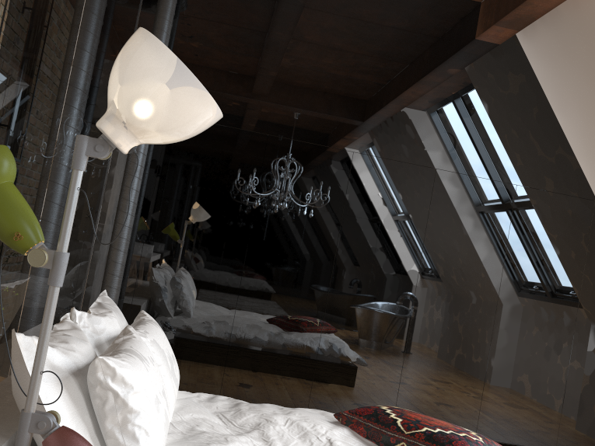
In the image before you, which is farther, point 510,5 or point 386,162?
point 386,162

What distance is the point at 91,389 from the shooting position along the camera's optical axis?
2.00 metres

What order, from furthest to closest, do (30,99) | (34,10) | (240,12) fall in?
1. (240,12)
2. (30,99)
3. (34,10)

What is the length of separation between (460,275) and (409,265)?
41 cm

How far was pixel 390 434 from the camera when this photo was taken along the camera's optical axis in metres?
3.06

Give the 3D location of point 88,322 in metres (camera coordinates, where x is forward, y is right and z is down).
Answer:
(2.79, -0.84, 0.40)

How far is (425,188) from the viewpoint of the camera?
5297 millimetres

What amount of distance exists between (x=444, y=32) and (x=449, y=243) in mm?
1644

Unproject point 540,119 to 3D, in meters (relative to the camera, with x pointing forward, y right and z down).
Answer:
(5.43, 1.91, -0.82)

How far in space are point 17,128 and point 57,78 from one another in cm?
44

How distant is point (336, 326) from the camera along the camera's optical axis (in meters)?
5.18

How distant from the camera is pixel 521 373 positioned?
5.36 meters

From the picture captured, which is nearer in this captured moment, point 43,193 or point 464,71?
point 43,193

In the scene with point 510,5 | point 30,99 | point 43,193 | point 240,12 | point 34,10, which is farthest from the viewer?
point 240,12

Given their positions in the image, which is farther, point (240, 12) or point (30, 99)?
point (240, 12)

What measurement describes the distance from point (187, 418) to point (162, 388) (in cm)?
53

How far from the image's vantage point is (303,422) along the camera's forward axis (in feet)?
10.2

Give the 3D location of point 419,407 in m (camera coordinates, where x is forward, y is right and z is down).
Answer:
(5.25, 0.93, 1.40)

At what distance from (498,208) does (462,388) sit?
55.9 inches

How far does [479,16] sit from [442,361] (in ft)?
8.84

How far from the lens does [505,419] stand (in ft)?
17.5

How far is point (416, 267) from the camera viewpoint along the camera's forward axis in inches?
208

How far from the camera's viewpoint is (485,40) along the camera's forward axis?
17.6 ft
